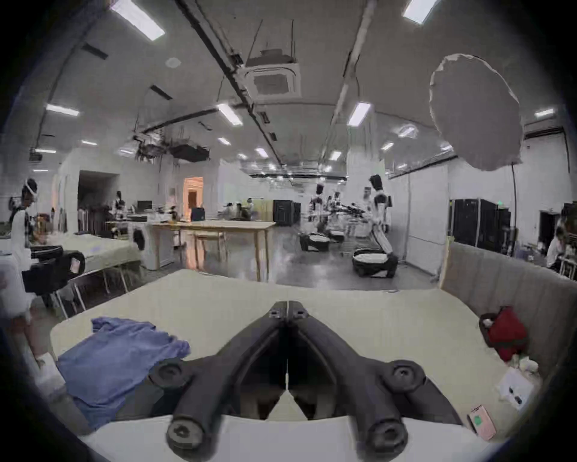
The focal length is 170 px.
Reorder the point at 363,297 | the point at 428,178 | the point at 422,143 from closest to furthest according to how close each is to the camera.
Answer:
the point at 363,297 < the point at 428,178 < the point at 422,143

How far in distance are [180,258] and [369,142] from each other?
6.524 m

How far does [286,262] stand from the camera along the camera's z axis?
308.4 cm

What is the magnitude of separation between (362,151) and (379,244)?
169.31 inches

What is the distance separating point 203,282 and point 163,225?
1471 millimetres

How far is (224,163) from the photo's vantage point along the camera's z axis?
670.9cm

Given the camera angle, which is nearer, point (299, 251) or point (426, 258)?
point (426, 258)

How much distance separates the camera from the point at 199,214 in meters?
2.378

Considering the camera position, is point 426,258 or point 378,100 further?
point 378,100

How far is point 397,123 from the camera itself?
5.281 meters

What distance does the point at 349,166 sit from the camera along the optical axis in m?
5.421

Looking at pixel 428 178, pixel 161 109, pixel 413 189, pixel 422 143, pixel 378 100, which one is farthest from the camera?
pixel 422 143

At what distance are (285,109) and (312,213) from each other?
481.8 centimetres

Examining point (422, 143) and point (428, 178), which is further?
point (422, 143)

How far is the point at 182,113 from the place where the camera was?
3.935 metres

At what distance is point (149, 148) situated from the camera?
483.6 cm

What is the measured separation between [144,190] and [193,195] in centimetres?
226.7

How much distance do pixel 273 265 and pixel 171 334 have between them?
2398mm

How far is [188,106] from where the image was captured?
3683 mm

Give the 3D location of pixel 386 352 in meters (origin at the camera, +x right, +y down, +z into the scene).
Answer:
(0.354, 0.437, 0.446)

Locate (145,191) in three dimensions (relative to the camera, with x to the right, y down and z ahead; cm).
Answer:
(-599.9, -168.9, 540.6)

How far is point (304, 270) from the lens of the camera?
2.688m

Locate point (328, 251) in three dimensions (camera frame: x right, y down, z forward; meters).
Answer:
(0.943, 0.469, 3.923)
